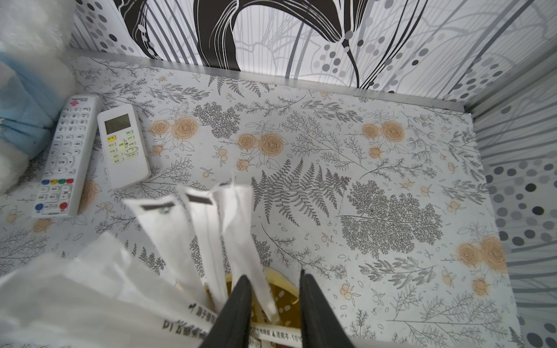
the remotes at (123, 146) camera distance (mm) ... 292
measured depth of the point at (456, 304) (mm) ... 260
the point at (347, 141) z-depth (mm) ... 331
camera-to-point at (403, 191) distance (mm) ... 307
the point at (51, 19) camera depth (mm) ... 261
